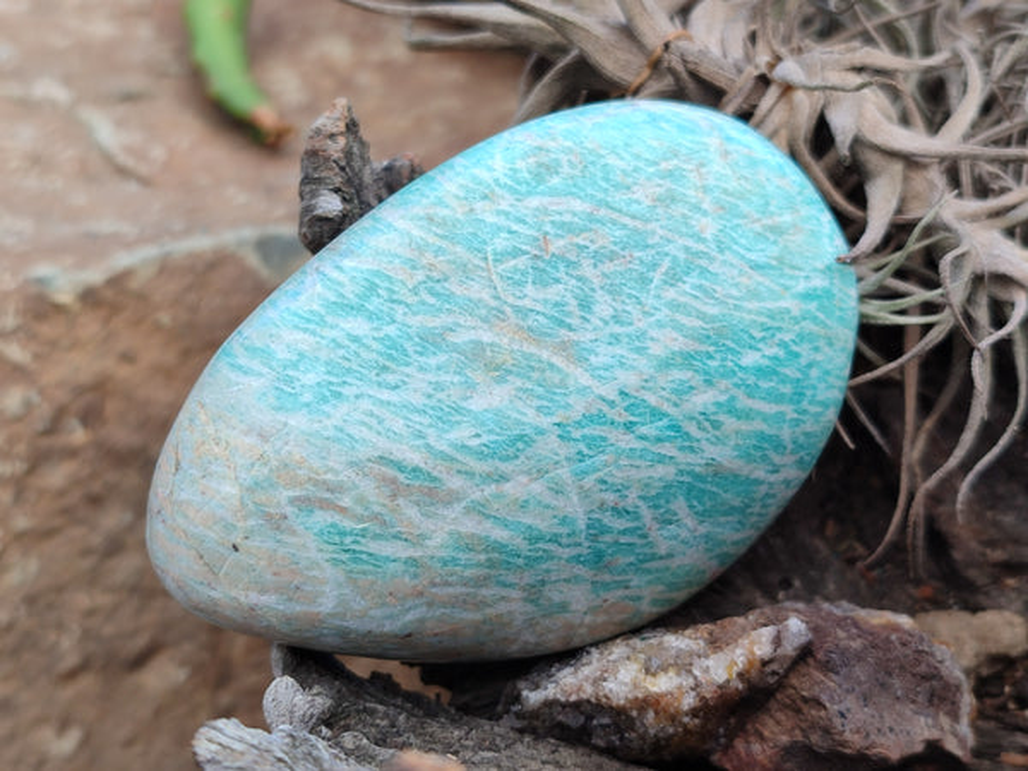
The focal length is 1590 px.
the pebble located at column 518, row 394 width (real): 2.7 inches
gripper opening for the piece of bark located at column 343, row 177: 0.6 inches
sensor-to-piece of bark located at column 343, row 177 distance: 9.7 inches
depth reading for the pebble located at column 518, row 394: 8.6 inches
